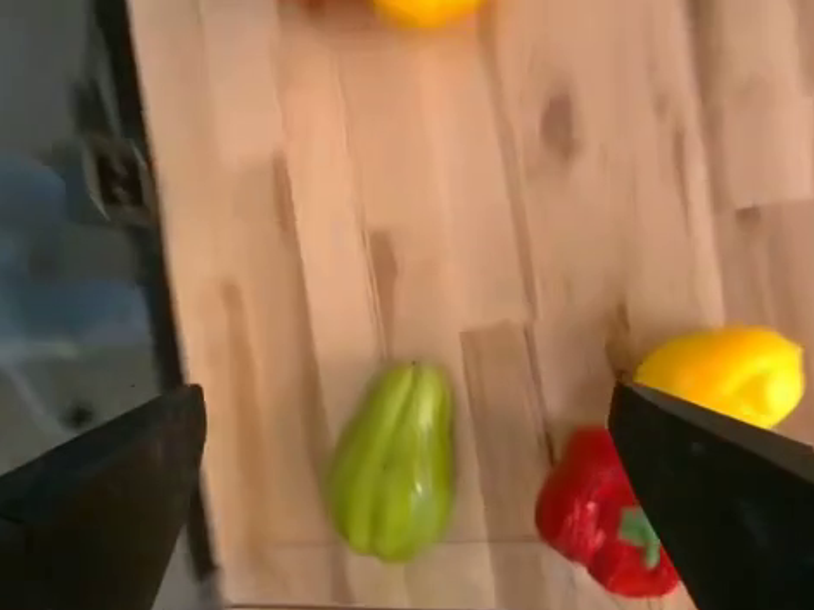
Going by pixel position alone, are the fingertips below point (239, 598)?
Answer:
no
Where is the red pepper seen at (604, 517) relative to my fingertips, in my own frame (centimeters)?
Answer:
right by 8.9 cm, down by 10.7 cm and forward by 9.4 cm
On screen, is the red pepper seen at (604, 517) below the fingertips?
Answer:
yes
